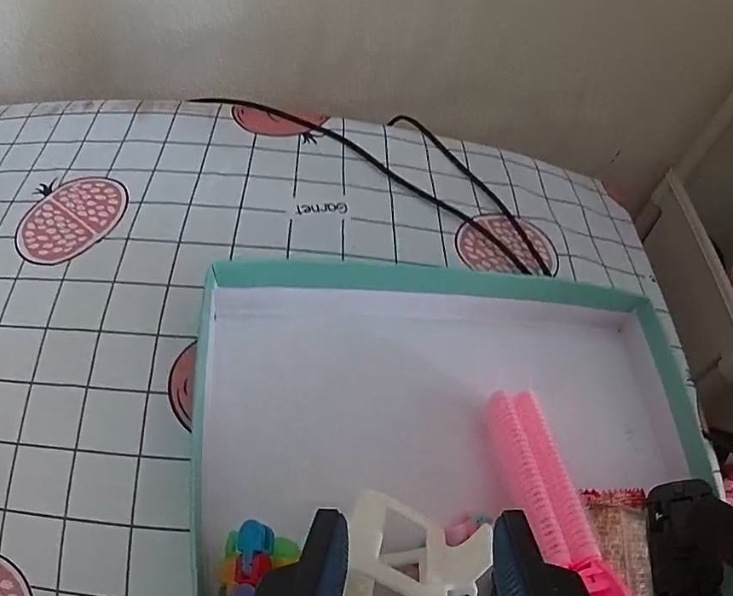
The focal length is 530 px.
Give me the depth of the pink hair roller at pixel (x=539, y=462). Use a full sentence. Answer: The pink hair roller at pixel (x=539, y=462) has a depth from the camera of 18.5 centimeters.
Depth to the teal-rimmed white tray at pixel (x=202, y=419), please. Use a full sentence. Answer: From the lens, the teal-rimmed white tray at pixel (x=202, y=419) is about 18.5 centimeters away.
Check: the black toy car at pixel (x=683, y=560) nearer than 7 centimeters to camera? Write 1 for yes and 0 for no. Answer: 0
